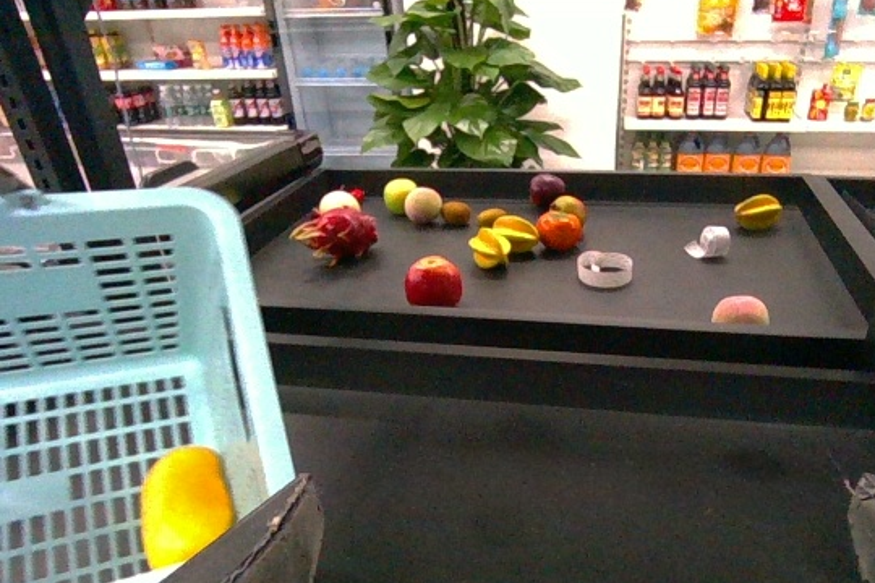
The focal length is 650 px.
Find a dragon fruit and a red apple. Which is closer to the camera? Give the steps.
Dragon fruit: at (336, 234), depth ≈ 122.6 cm
Red apple: at (433, 277), depth ≈ 105.2 cm
Compare the depths: 105.2 < 122.6
Closer to the camera: red apple
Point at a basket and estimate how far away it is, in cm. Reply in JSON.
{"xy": [135, 358], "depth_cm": 55.7}
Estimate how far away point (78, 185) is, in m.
0.895
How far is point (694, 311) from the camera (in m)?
1.068
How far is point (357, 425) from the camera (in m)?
0.817
